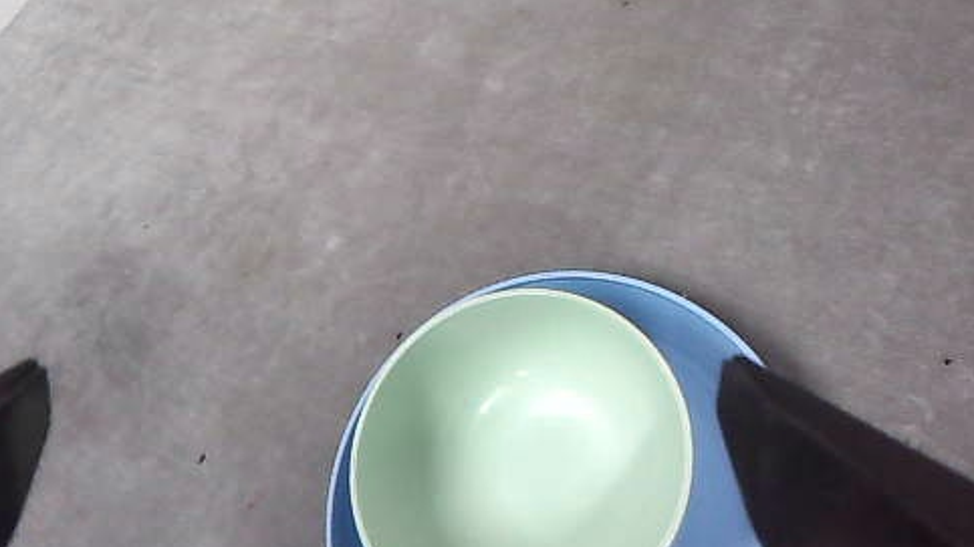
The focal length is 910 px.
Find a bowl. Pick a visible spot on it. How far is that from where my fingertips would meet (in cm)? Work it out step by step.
Where the fingertips would meet: at (390, 387), depth ≈ 12.3 cm
Bowl: at (521, 459), depth ≈ 40.1 cm
Forward = object depth - fingertip depth = 40.1 - 12.3 = 27.8 cm
Right of the fingertips ≈ 6.0 cm
Down from the fingertips ≈ 9.8 cm
Straight-line distance = √(forward² + right² + down²) = √(27.8² + 6.0² + 9.8²) = 30.1 cm
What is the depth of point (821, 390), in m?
0.37
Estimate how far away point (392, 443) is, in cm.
38.9
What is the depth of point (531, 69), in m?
0.54
